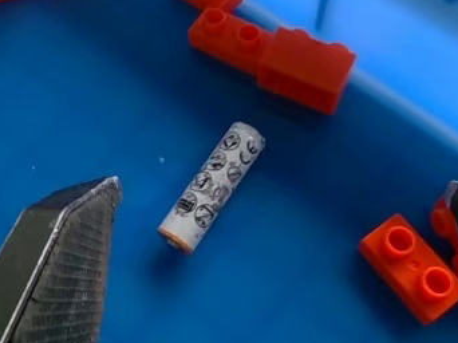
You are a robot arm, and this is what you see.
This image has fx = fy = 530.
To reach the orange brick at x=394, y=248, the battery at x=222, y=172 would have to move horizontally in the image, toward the right.
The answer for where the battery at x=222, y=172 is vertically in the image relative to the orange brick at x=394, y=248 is up.
